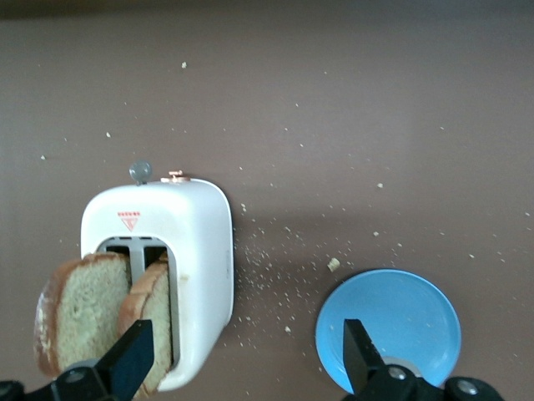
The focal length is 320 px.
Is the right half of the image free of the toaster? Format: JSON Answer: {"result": "yes"}
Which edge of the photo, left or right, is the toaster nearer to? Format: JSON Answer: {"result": "left"}
